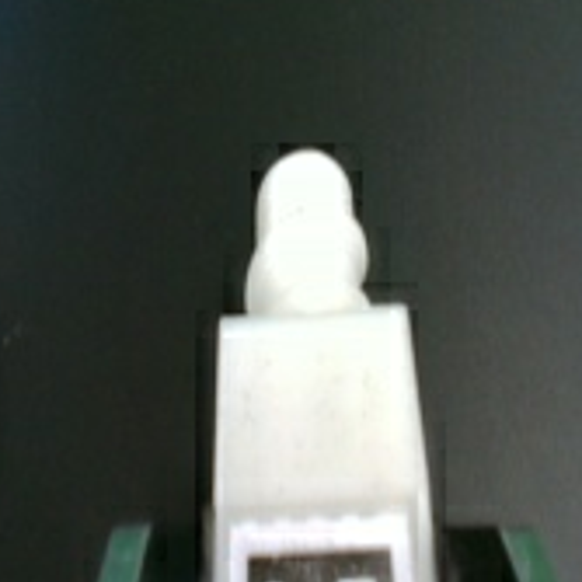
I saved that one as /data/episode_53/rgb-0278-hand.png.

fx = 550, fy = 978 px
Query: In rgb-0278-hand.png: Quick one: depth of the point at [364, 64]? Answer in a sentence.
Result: From the look of it, the point at [364, 64] is 15.3 cm from the camera.
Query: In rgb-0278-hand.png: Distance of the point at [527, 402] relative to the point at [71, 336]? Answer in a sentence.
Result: The distance of the point at [71, 336] from the point at [527, 402] is about 10.0 cm.
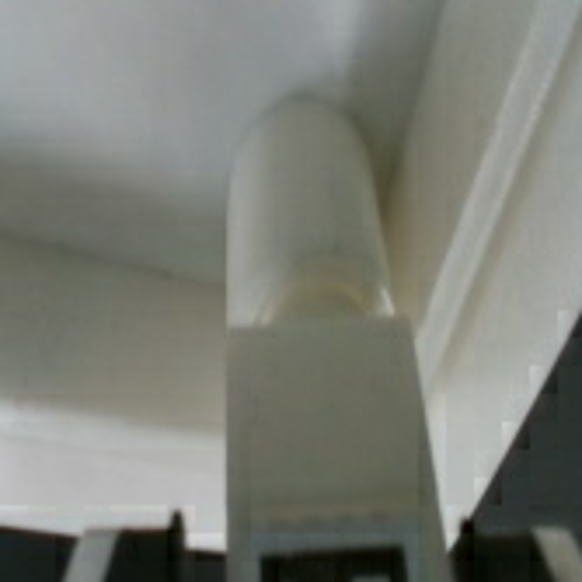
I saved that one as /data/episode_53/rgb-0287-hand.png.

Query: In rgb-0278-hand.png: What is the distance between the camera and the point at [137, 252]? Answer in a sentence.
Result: The estimated depth of the point at [137, 252] from the camera is 13.1 cm.
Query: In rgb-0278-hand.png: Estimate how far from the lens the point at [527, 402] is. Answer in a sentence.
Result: The point at [527, 402] sits 11.7 cm from the camera.
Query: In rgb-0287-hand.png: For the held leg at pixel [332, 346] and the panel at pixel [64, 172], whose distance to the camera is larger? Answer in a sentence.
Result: Of the two, the held leg at pixel [332, 346] and the panel at pixel [64, 172], the farther is the panel.
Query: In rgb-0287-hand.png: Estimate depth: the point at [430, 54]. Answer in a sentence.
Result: The point at [430, 54] is at a depth of 11.1 cm.
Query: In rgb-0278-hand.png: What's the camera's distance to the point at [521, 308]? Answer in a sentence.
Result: Relative to the camera, the point at [521, 308] sits at a depth of 12.5 cm.
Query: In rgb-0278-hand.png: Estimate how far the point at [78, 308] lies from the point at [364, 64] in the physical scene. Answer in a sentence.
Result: A string stretched from the point at [364, 64] to the point at [78, 308] would measure 8.3 cm.
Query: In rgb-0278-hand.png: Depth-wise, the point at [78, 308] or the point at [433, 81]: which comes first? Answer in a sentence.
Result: Comparing the point at [78, 308] and the point at [433, 81], the smaller distance from the camera belongs to the point at [78, 308].
